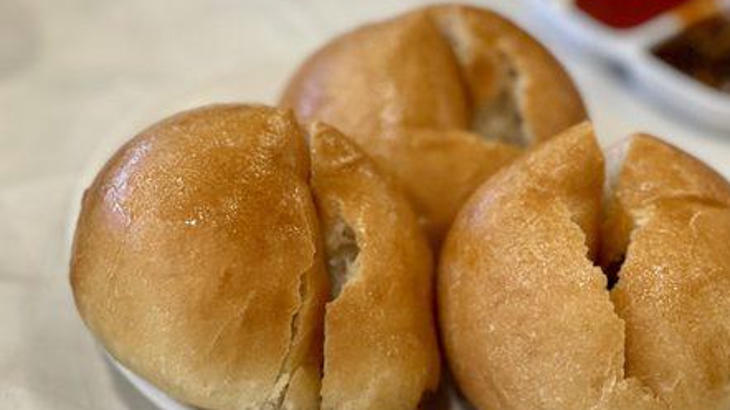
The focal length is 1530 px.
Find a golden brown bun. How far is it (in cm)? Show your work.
Position in the image: (260, 276)
Edge pixels: (101, 171), (431, 386)
Size in pixels = √((431 - 101)² + (386 - 171)²) = 394 px
Physical size ≈ 8.3 cm
Depth = focal length · physical size / size in pixels = 1530 · 8.3 / 394 = 32.2 cm
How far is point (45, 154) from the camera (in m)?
0.441
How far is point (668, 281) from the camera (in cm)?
32.3
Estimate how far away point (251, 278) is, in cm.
31.7
